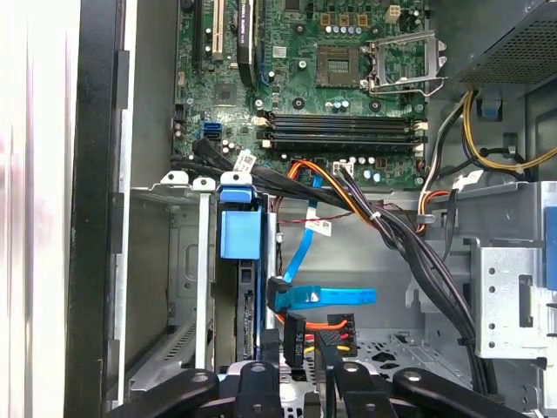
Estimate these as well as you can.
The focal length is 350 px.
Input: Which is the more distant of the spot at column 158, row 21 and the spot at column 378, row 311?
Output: the spot at column 378, row 311
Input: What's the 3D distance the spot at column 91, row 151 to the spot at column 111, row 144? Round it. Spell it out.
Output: one centimetre
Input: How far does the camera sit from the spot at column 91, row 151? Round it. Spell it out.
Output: eighteen centimetres
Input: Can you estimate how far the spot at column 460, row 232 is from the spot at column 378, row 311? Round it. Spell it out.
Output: twelve centimetres
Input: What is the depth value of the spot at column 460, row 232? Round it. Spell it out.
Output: twenty-seven centimetres
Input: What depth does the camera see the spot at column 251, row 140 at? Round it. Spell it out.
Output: thirty-four centimetres
